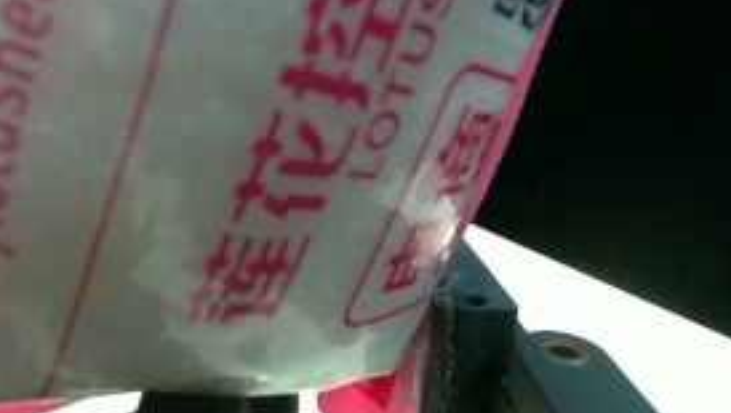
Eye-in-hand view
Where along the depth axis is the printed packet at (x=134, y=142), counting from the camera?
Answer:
4 centimeters.
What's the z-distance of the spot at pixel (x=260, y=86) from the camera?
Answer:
4 centimeters.
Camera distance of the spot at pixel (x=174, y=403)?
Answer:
6 centimeters.
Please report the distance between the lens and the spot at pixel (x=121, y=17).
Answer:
4 centimeters.
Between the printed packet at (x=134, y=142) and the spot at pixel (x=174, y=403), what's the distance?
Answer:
3 centimeters.
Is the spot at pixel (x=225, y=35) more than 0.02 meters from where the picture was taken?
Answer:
Yes.
